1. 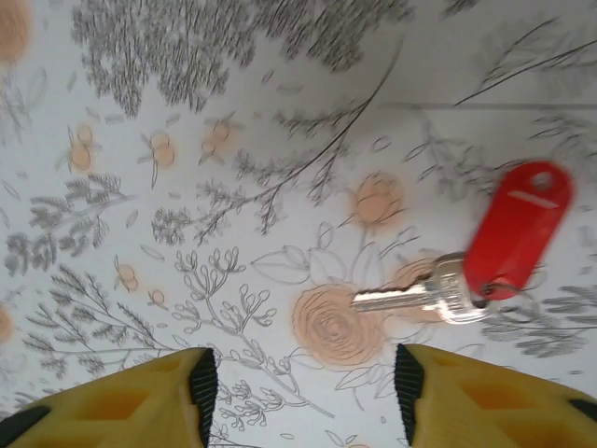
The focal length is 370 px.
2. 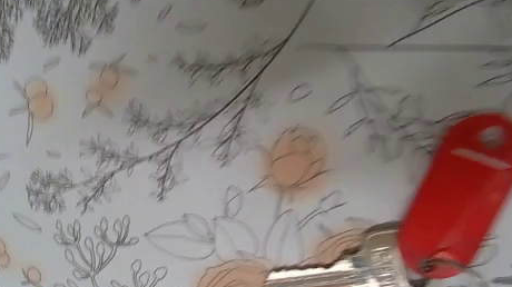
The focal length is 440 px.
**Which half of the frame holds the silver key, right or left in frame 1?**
Right

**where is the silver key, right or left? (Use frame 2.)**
Right

